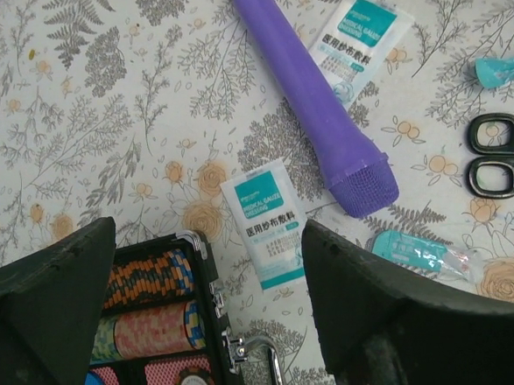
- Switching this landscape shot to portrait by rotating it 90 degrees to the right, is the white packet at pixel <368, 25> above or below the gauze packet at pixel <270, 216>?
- Below
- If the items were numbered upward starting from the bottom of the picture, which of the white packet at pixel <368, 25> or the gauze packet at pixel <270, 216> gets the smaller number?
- The gauze packet
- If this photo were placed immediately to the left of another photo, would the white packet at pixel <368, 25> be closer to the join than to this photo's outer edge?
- Yes
